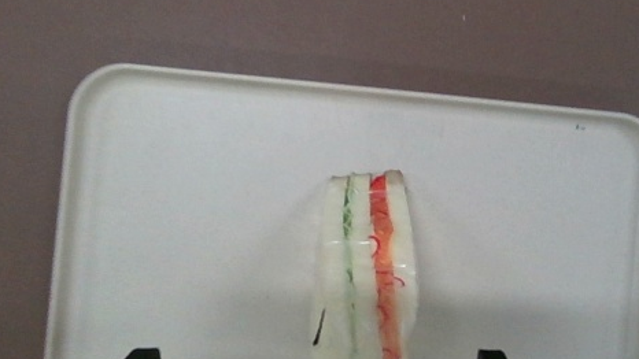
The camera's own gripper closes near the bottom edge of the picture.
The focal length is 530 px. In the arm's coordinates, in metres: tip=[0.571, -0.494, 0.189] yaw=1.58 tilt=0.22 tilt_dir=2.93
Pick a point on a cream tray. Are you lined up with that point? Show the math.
Cream tray: pixel (181, 207)
Where the gripper would land: (328, 299)
Gap right in the picture ≈ -0.094 m
Gap up in the picture ≈ 0.049 m
Picture right, in the arm's axes = (cos(yaw), sin(yaw)) = (cos(1.58), sin(1.58)) = (-0.009, 1.000)
Picture up, in the arm's axes = (-sin(yaw), cos(yaw)) = (-1.000, -0.009)
Move = gap right × picture right + gap up × picture up = -0.094 × (-0.009, 1.000) + 0.049 × (-1.000, -0.009) = (-0.048, -0.094) m
Goal = tip + move = (0.571, -0.494) + (-0.048, -0.094) = (0.523, -0.588) m
Distance to move = √((-0.048)² + (-0.094)²) = 0.106 m
Lined up (within 0.02 m)? 0.106 ≥ 0.02, so no
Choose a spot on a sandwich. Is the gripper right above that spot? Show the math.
Sandwich: pixel (366, 289)
Where the gripper would land: (328, 299)
Gap right in the picture ≈ 0.019 m
Gap up in the picture ≈ 0.006 m
Picture right, in the arm's axes = (cos(yaw), sin(yaw)) = (cos(1.58), sin(1.58)) = (-0.009, 1.000)
Picture up, in the arm's axes = (-sin(yaw), cos(yaw)) = (-1.000, -0.009)
Move = gap right × picture right + gap up × picture up = 0.019 × (-0.009, 1.000) + 0.006 × (-1.000, -0.009) = (-0.006, 0.019) m
Goal = tip + move = (0.571, -0.494) + (-0.006, 0.019) = (0.565, -0.475) m
Distance to move = √((-0.006)² + 0.019²) = 0.01992 m
Lined up (within 0.02 m)? 0.01992 < 0.02, so yes
